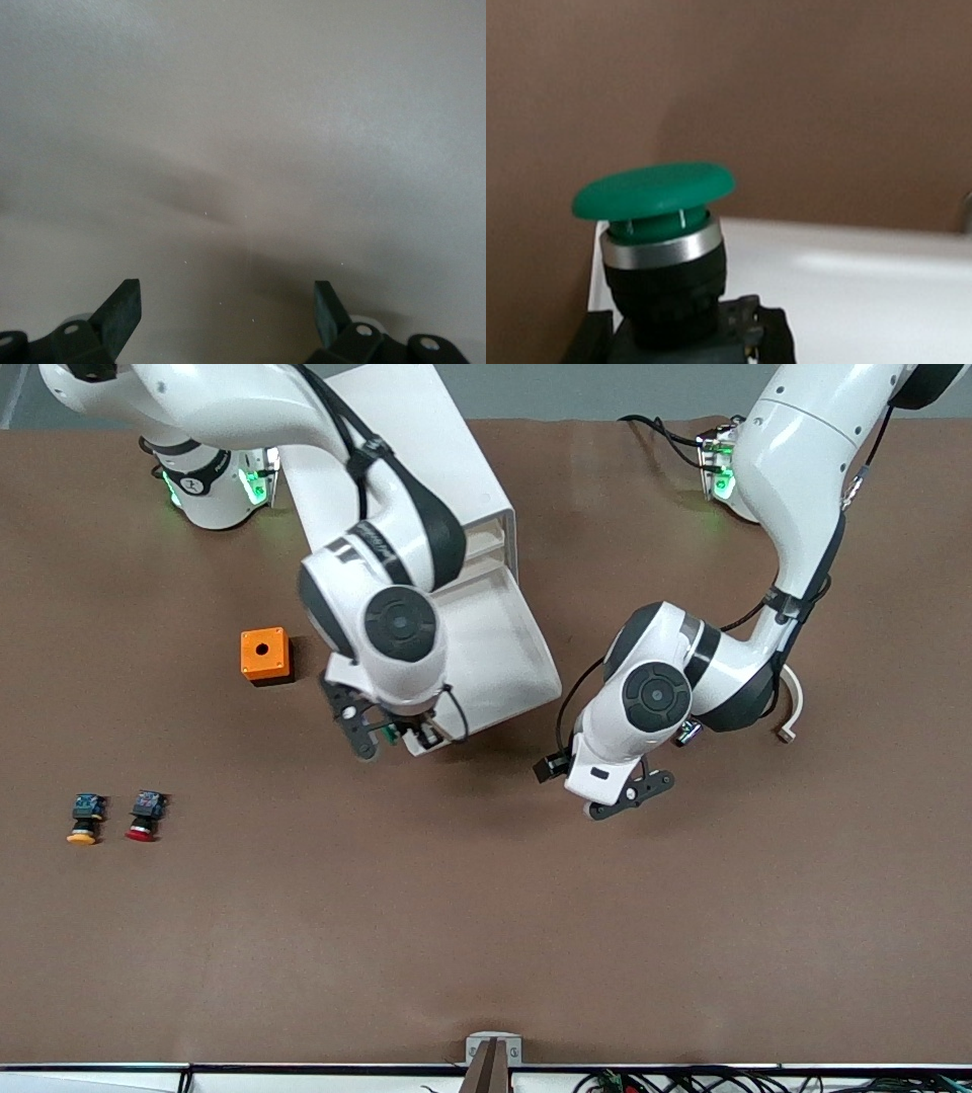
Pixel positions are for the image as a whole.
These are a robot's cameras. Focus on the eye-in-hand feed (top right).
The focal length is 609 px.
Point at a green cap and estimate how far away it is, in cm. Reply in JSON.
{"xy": [653, 193], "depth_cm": 13.8}
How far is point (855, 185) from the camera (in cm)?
35.0
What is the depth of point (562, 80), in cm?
31.6
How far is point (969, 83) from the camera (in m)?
0.35
